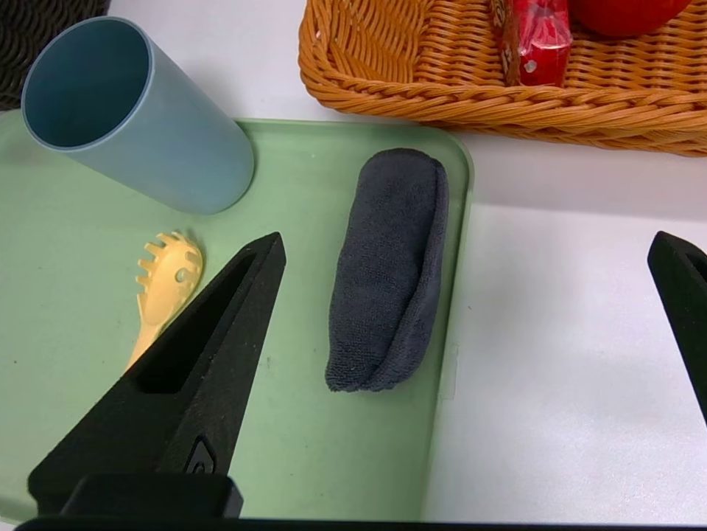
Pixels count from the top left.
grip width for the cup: 7 cm
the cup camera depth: 21 cm
